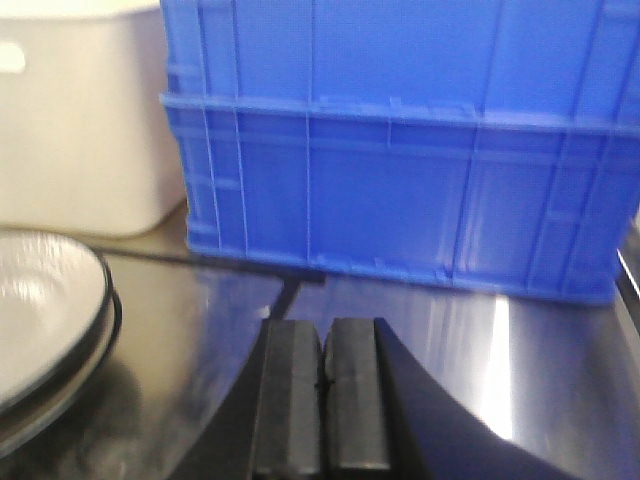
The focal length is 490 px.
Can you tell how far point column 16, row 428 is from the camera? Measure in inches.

Roughly 10.7 in from the viewpoint.

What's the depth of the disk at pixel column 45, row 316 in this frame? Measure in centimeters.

Somewhere near 33.8 cm.

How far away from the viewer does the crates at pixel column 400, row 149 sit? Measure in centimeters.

Maybe 41.6 cm.

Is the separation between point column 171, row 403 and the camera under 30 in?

Yes.

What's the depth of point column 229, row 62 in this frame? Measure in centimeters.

Depth: 42.5 cm.

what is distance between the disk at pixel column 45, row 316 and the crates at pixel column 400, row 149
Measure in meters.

I get 0.293 m.

